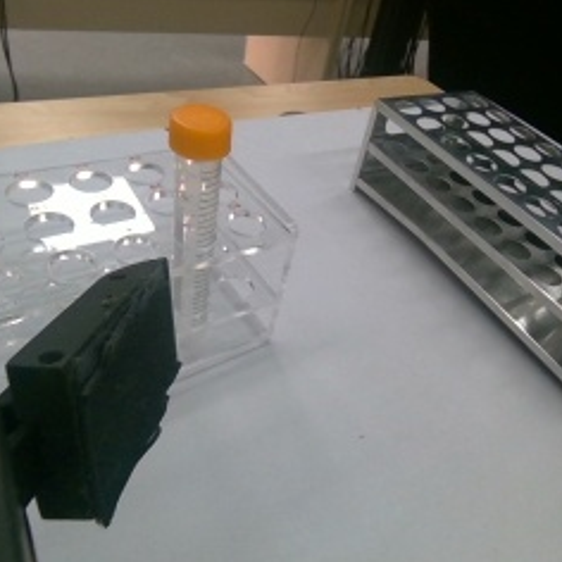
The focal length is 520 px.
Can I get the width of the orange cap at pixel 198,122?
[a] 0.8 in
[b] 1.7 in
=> [a] 0.8 in
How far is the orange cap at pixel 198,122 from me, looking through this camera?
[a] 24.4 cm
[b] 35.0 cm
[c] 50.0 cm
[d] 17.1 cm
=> [d] 17.1 cm
